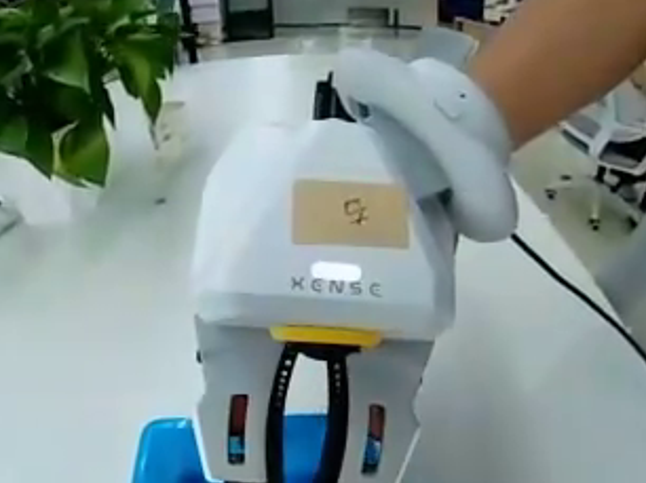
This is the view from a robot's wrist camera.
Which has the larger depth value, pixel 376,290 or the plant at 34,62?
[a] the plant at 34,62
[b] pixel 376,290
[a] the plant at 34,62
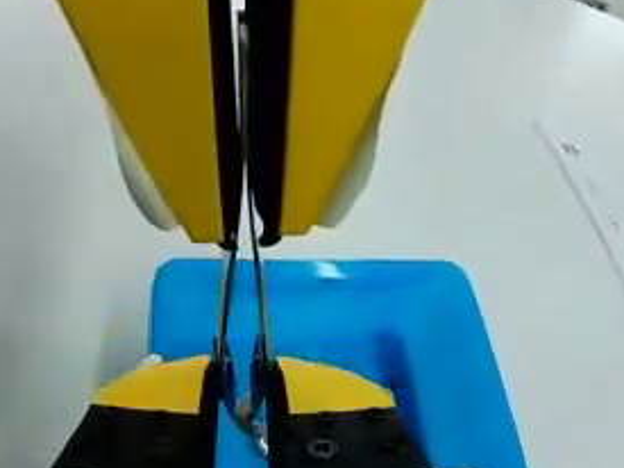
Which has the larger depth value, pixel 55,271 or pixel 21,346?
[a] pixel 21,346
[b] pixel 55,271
[b] pixel 55,271
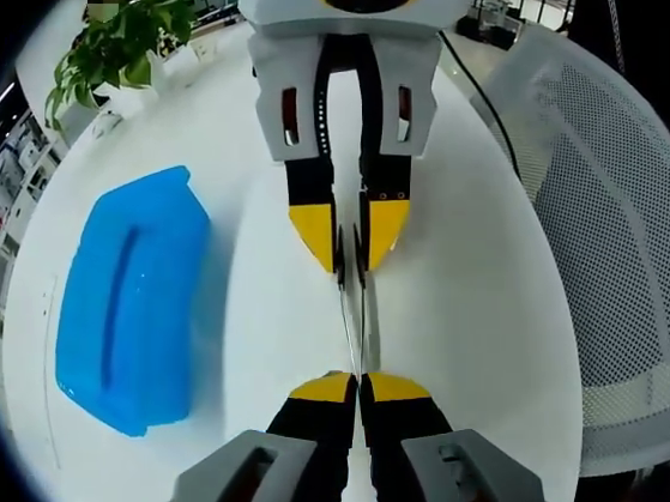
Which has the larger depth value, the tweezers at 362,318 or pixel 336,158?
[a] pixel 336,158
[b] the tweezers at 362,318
[a] pixel 336,158
